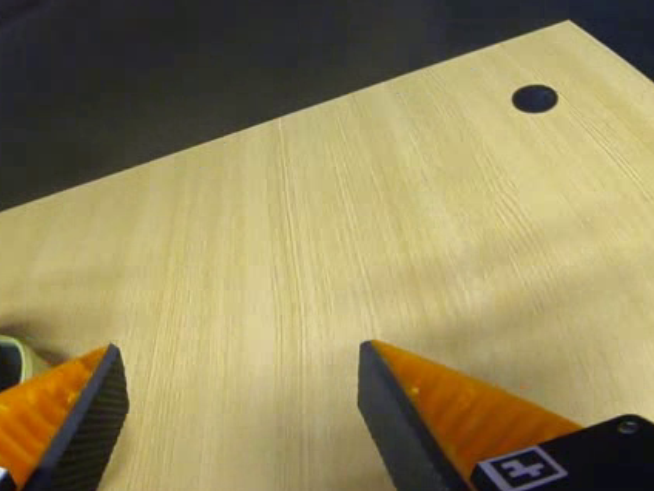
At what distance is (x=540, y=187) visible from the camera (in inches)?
16.05

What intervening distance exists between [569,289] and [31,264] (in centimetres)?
60.2

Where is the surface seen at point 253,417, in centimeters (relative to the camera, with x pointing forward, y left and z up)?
(35.9, 4.9, -15.2)

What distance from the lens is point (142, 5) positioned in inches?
16.23

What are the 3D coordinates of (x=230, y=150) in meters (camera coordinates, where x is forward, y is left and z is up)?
(0.587, 0.117, 0.131)

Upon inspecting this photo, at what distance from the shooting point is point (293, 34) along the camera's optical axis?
484mm

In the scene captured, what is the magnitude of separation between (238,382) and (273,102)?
0.365 meters

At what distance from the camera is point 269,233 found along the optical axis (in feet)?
1.575

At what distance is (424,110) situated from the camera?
20.43 inches

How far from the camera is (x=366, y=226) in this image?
448 millimetres

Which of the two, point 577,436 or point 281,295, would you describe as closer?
point 577,436

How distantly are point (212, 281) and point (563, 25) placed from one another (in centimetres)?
54.3

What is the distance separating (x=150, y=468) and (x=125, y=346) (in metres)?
0.144

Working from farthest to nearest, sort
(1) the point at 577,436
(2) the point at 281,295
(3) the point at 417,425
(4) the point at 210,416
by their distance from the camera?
(2) the point at 281,295, (4) the point at 210,416, (3) the point at 417,425, (1) the point at 577,436

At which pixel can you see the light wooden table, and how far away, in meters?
(471, 238), 0.404 meters

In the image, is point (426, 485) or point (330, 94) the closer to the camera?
point (426, 485)

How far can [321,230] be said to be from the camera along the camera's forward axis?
1.514 feet

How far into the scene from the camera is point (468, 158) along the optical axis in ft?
1.500
